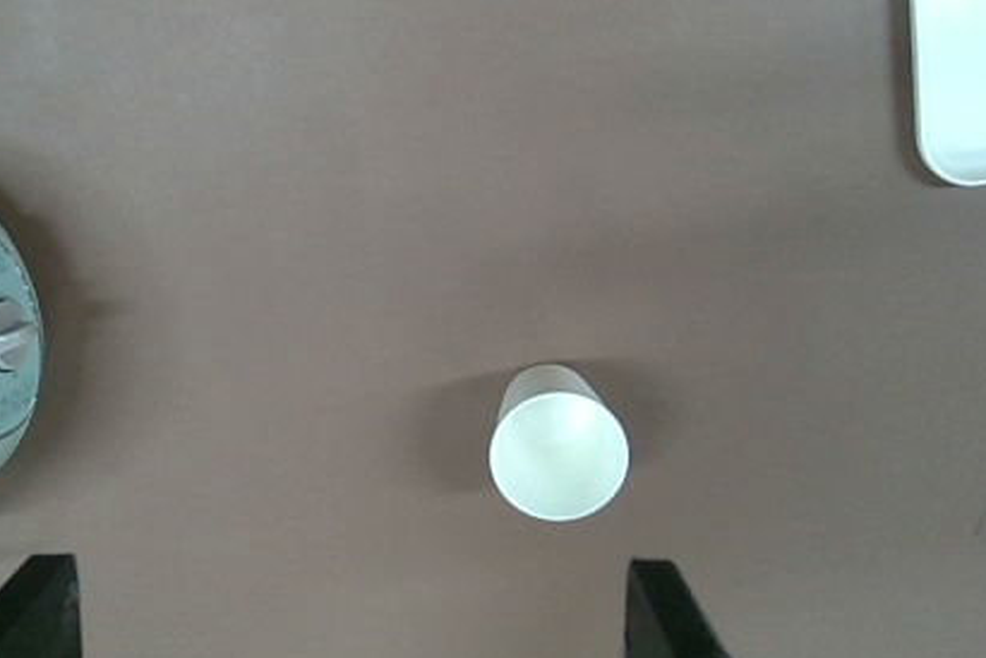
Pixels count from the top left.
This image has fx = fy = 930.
How far do the fingertips need to slide left or right to match up with the cup, in meters? Use a full sentence. To be in line with the cup, the fingertips should slide 0.094 m to the right.
If we only count the gripper's forward direction, how far is the cup from the fingertips, in meters? Use a full sentence. Depth-wise, along the approach, the cup lies in front of the fingers by 0.358 m.
